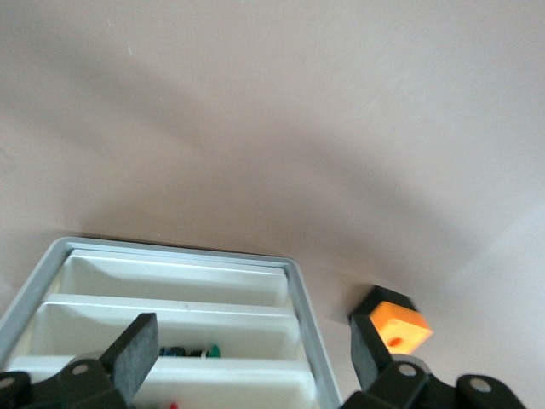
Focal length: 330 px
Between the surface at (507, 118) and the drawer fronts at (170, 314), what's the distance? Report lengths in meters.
I'd say 0.427 m.
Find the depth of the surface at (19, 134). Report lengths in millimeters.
It's about 318 mm away.
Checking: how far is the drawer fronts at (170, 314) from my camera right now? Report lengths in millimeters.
It's 335 mm away.
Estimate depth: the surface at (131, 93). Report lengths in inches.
Approximately 12.3 in.
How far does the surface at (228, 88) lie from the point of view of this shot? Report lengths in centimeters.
Close to 32.0 cm.
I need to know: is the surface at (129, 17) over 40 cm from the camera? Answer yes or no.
no
